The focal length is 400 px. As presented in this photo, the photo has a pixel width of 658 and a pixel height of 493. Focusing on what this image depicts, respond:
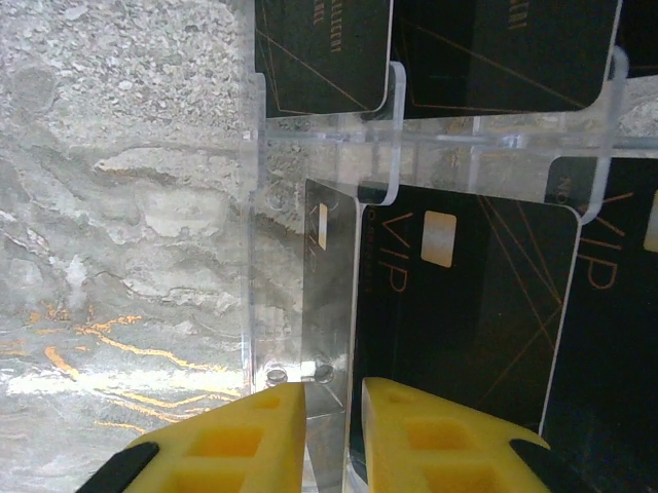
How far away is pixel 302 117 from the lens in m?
0.10

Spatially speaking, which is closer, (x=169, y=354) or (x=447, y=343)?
(x=447, y=343)

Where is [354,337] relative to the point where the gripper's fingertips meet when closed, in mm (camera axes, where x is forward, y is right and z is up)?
(4, 5, 14)

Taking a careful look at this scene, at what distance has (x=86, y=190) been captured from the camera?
0.378ft

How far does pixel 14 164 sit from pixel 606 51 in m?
0.14

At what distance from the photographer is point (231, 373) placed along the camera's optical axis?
0.447 ft

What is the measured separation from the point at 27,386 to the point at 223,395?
61mm

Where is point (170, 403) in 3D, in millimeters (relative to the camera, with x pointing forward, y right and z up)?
(135, -54, -53)

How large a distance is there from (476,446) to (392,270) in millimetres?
42

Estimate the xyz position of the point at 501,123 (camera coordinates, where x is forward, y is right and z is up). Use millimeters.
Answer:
(78, 33, 24)

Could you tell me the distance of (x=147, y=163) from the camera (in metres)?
0.12

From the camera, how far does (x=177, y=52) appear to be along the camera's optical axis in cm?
11.1

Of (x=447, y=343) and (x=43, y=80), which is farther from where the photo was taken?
(x=43, y=80)

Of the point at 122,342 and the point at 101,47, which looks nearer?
the point at 101,47

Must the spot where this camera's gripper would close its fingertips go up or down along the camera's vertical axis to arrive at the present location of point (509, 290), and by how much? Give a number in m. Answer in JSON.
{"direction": "up", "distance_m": 0.028}

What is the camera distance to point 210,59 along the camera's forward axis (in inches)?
4.43

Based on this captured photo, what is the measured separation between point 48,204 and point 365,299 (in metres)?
0.09

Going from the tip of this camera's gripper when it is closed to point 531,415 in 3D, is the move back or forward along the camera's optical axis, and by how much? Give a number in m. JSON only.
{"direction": "back", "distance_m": 0.022}

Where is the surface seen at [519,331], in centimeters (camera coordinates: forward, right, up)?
(7.2, 3.4, -1.5)

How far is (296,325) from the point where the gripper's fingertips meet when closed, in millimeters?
46

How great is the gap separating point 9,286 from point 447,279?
124 millimetres

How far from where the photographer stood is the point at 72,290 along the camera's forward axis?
12.1 centimetres

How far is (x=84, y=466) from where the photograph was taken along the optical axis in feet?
0.44

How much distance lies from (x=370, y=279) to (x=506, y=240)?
1.40 inches

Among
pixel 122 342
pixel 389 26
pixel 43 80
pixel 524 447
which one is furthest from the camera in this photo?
pixel 122 342

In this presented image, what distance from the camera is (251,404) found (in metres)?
0.08

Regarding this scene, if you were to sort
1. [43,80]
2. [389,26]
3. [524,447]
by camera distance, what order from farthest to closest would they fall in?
[43,80] > [389,26] > [524,447]
